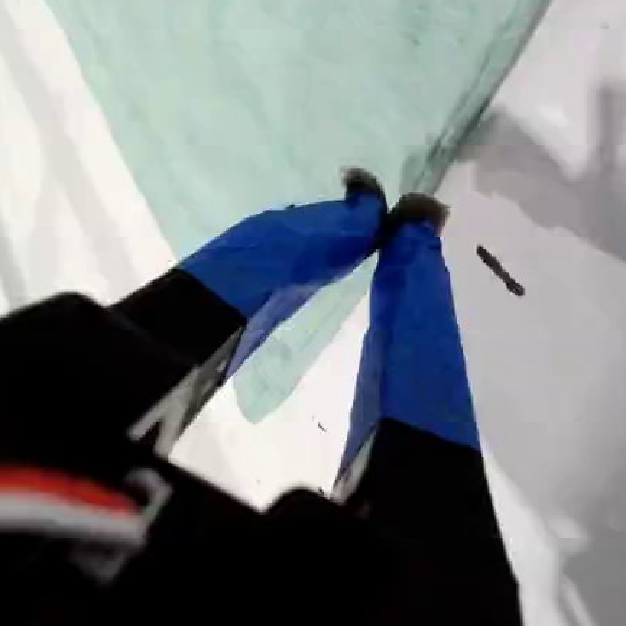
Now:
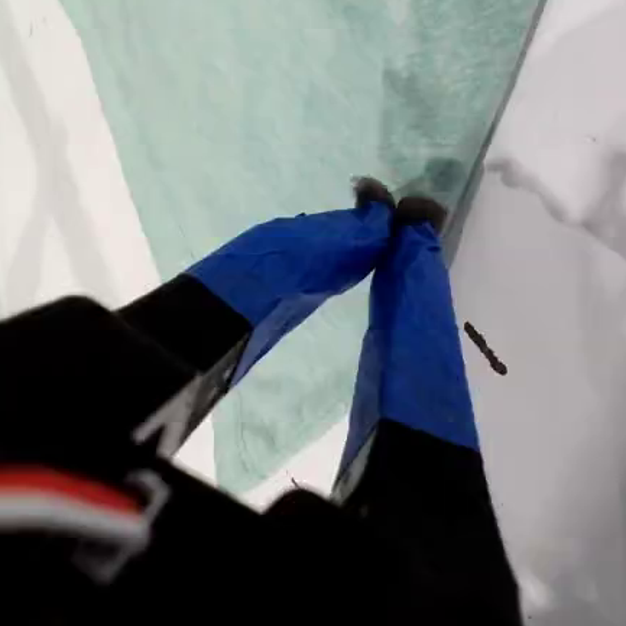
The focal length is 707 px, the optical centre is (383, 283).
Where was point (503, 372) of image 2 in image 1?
[520, 293]
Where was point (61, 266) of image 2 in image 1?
[76, 239]
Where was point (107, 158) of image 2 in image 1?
[103, 121]
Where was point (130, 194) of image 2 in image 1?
[129, 155]
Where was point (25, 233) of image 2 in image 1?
[39, 210]
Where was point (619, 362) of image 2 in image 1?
out of view
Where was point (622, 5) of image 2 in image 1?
out of view
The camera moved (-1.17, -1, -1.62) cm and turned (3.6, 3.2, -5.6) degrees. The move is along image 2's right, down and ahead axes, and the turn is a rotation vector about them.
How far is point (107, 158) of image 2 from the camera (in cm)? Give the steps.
In image 1: (103, 121)
Lens distortion: small
Without the rotation = (103, 121) rotated by (-3.6, -3.2, 5.6) degrees = (76, 135)
Shift in x = 76 - 107 = -31 px
Pixels from centre = 76 - 383 = -307 px
Depth = (focal length × move right - pixels from centre × move ahead) / shift = (707 × (-1.17) - (-307) × (-1.62)) / (-31) = (-827.19 - 497.34) / (-31) = -1324.53 / (-31) = 42.7 cm
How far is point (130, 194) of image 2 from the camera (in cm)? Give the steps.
In image 1: (129, 155)
Lens distortion: small
Without the rotation = (129, 155) rotated by (-3.6, -3.2, 5.6) degrees = (98, 172)
Shift in x = 98 - 130 = -32 px
Pixels from centre = 98 - 383 = -285 px
Depth = (focal length × move right - pixels from centre × move ahead) / shift = (707 × (-1.17) - (-285) × (-1.62)) / (-32) = (-827.19 - 461.7) / (-32) = -1288.89 / (-32) = 40.3 cm
